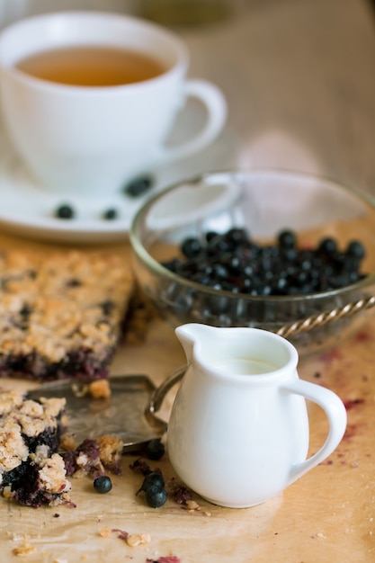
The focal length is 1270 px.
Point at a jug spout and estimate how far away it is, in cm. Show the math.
Pixel: (192, 336)
Edge pixels: (183, 347), (204, 325)
Size in pixels = sqrt((204 - 183)**2 + (347 - 325)**2) = 30 px
Real size ~ 1.4 cm
Depth = focal length * real size / size in pixels = 1270 * 1.4 / 30 = 59.3 cm
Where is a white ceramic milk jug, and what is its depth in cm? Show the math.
Pixel: (245, 415)
Edge pixels: (230, 327), (259, 502)
Size in pixels = sqrt((259 - 230)**2 + (502 - 327)**2) = 177 px
Real size ~ 7.8 cm
Depth = focal length * real size / size in pixels = 1270 * 7.8 / 177 = 56.0 cm
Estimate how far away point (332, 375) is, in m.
0.70
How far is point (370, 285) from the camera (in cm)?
67.0
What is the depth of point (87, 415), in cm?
63.8
